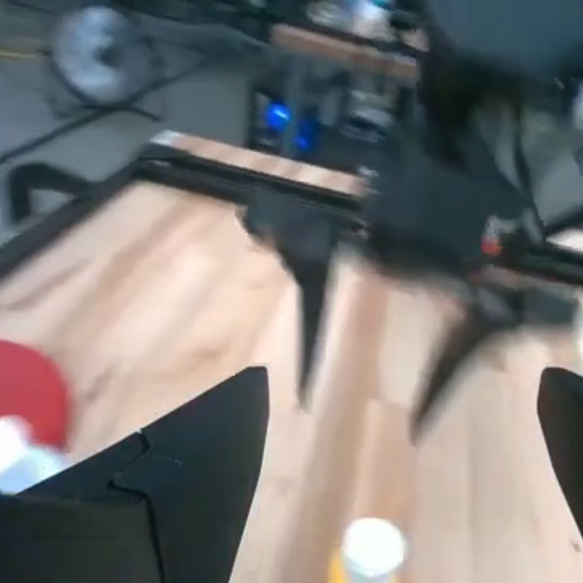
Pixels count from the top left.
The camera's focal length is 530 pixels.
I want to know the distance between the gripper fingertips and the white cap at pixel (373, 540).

16.6 centimeters

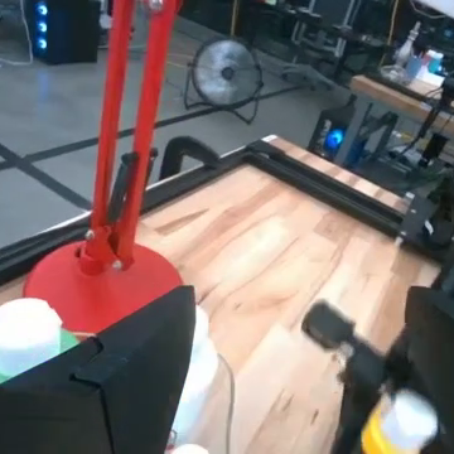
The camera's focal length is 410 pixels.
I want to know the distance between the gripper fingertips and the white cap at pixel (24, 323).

13.1 centimeters

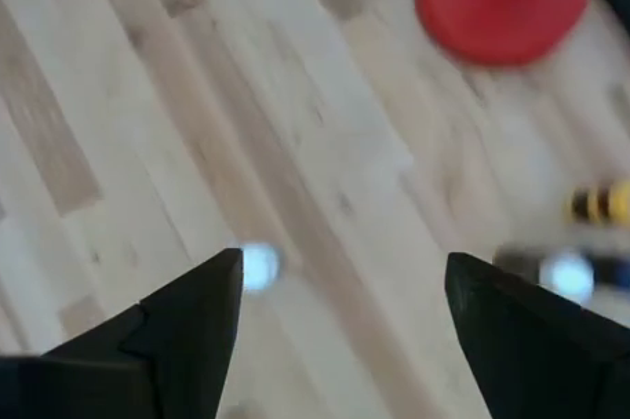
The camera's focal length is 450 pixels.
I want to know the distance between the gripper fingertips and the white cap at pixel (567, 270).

25.4 centimeters

